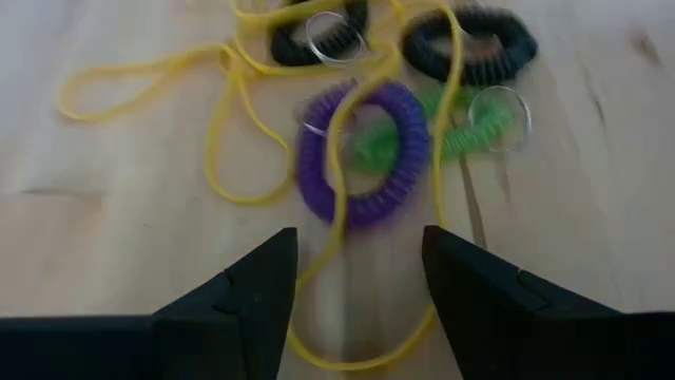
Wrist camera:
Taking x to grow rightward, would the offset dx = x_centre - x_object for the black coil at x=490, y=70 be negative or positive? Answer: negative
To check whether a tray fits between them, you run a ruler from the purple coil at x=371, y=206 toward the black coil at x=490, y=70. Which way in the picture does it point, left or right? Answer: right
